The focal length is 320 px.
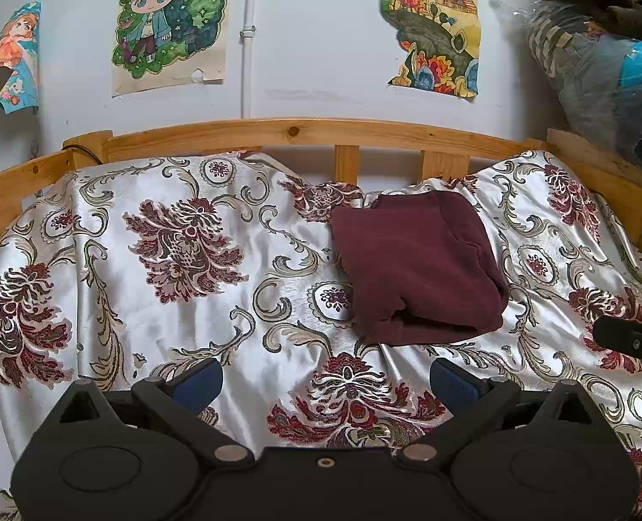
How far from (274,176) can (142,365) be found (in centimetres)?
41.4

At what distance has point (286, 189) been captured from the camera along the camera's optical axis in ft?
1.832

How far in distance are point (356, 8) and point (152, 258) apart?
63.9 cm

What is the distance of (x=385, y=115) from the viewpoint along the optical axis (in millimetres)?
650

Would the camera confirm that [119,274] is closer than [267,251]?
Yes

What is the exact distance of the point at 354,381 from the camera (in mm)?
274

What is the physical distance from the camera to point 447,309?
11.98 inches

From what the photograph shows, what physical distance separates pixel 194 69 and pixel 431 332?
641 millimetres

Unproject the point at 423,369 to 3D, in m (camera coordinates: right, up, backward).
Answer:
(0.097, -0.102, -0.282)

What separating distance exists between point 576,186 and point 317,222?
1.728 ft

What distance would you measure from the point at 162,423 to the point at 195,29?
713 millimetres

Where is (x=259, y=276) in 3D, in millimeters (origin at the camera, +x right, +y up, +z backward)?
(-77, -19, -398)

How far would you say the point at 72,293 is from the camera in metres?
0.239

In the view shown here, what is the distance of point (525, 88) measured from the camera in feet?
2.104

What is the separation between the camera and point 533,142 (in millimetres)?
646

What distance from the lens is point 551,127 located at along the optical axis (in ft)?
2.249

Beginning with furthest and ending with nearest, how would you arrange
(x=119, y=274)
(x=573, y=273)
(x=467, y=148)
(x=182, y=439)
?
(x=467, y=148), (x=573, y=273), (x=119, y=274), (x=182, y=439)

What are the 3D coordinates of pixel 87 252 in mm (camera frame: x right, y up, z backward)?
(-229, 12, -256)

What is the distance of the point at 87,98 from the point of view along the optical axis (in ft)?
1.658

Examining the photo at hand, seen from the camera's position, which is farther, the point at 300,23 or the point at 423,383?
the point at 300,23

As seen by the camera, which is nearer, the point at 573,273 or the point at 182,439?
the point at 182,439

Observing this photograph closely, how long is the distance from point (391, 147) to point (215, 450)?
640mm

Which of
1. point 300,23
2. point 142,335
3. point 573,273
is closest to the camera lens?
point 142,335
